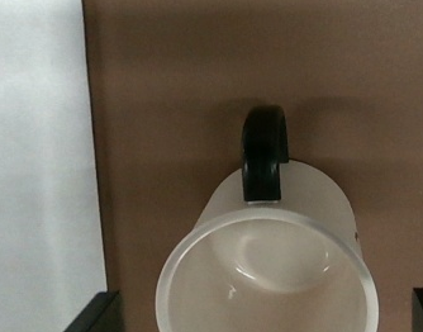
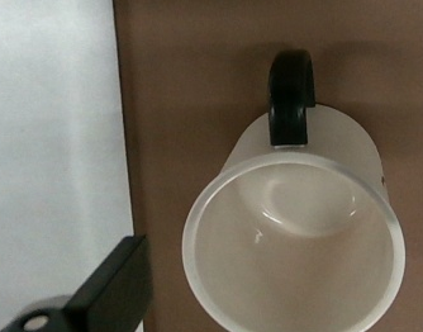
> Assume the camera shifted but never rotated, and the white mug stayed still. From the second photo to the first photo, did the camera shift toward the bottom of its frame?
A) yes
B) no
B)
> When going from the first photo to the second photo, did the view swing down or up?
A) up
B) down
B)
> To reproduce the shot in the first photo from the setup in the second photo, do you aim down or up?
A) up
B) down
A)
